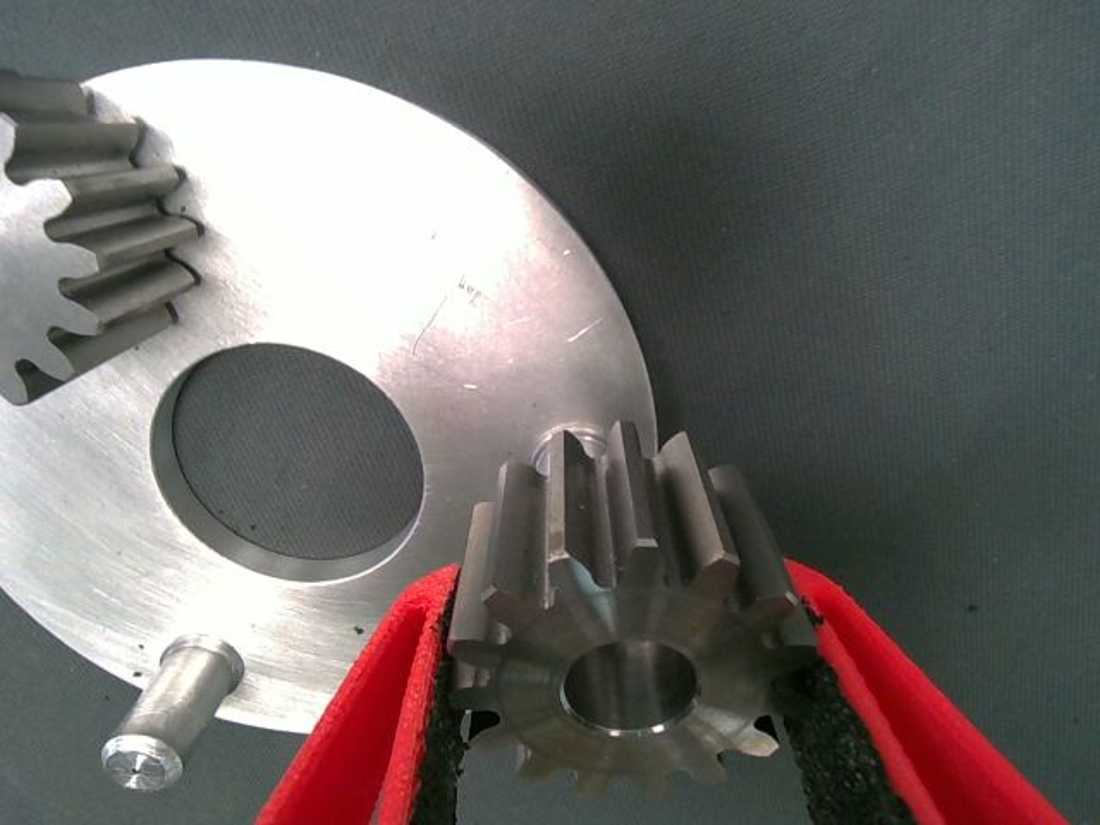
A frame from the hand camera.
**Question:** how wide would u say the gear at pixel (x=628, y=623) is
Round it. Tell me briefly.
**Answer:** The gear at pixel (x=628, y=623): about 4 centimetres.

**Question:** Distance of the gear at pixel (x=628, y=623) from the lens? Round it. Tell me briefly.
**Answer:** Depth: 7 centimetres.

